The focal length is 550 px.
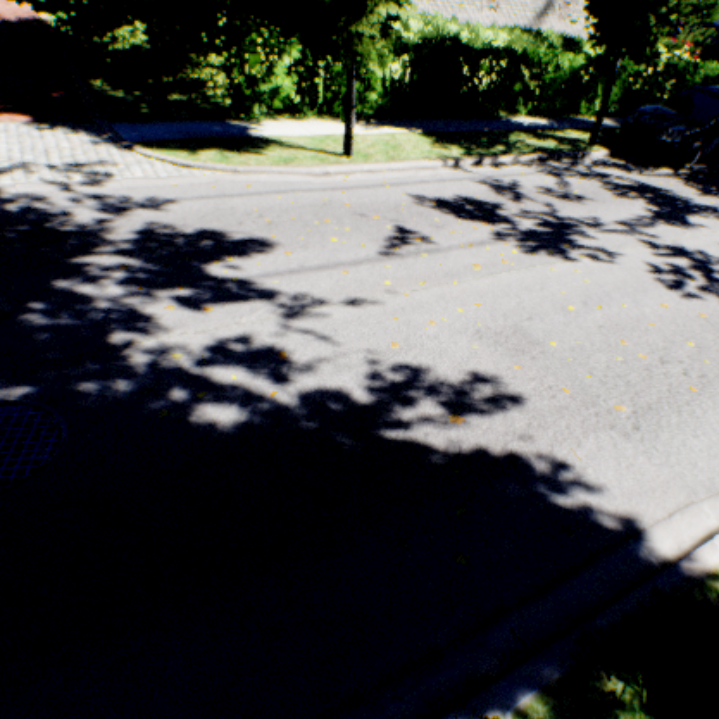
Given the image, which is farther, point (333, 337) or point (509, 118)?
point (509, 118)

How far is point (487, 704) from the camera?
309cm

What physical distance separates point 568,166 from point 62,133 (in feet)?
34.0

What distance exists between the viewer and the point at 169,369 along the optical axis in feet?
18.3

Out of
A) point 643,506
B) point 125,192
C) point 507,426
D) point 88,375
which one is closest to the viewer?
point 643,506

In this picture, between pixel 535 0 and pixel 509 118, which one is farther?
pixel 535 0

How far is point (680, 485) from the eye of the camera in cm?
460

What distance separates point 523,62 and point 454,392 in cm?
1393

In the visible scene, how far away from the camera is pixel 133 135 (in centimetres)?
1107

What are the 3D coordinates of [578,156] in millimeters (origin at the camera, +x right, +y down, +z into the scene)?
(5426, -5026, 13018)

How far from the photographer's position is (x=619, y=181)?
1179 centimetres

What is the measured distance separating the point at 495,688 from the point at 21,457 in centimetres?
386

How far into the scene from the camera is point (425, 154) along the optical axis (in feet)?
38.6

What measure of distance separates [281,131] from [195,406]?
876cm

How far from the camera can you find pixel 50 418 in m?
5.00

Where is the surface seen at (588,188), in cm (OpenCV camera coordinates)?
(489, -363, 1119)

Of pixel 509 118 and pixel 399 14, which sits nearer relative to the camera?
pixel 399 14

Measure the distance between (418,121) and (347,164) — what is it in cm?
443

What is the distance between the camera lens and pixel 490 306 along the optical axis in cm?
694

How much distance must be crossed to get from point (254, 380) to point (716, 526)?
14.2 feet

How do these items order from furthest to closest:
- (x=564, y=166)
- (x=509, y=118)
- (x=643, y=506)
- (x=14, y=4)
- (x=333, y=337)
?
(x=14, y=4), (x=509, y=118), (x=564, y=166), (x=333, y=337), (x=643, y=506)

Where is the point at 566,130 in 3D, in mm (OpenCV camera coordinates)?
(5857, -6467, 14913)

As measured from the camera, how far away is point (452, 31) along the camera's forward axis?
16.5 m
